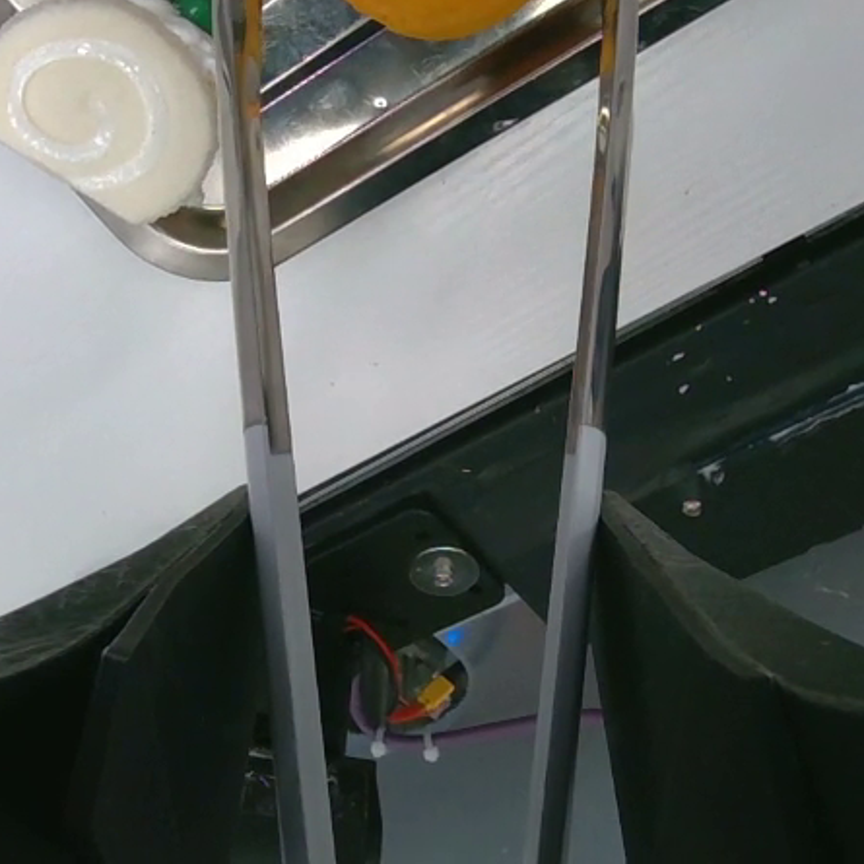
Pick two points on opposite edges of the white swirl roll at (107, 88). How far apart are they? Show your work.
True span: about 5.3 cm
Edge pixels: (52, 176), (164, 1)
Span in the image = sqrt((164 - 52)^2 + (176 - 1)^2) = 208 px
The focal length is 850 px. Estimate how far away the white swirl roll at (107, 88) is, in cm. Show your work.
Depth = focal length * true span / span in the image = 850 * 5.3 / 208 = 21.7 cm
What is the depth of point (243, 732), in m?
0.123
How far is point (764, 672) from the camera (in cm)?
6.9
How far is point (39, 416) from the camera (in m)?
0.321
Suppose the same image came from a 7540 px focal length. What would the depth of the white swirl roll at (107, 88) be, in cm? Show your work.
Depth = focal length * true span / span in the image = 7540 * 5.3 / 208 = 192.1 cm
